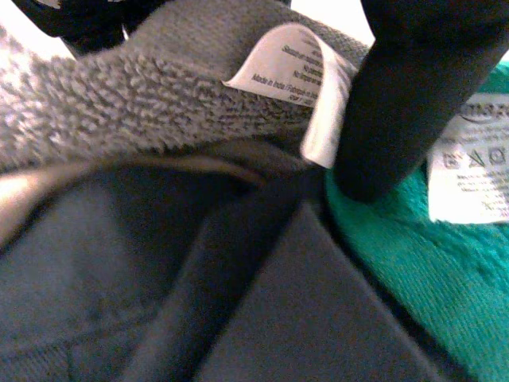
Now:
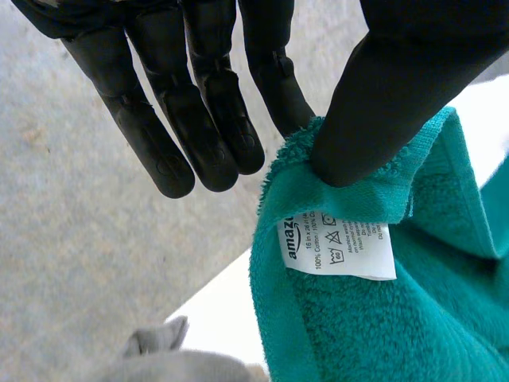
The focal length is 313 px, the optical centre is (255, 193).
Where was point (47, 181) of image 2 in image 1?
out of view
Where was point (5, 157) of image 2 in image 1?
out of view
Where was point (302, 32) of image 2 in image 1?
out of view
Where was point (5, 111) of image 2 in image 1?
out of view
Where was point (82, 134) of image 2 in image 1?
out of view
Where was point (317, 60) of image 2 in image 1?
out of view
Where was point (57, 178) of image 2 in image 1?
out of view
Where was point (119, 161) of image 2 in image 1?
out of view
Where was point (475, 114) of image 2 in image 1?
out of view
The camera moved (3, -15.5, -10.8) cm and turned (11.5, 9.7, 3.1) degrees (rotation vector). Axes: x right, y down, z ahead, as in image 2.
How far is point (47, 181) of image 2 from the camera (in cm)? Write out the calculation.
Match in image 1: out of view, so can't triangulate
Depth by eye ≈ 50.5 cm
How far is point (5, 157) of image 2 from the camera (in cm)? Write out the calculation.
Match in image 1: out of view, so can't triangulate
Depth by eye ≈ 47.6 cm
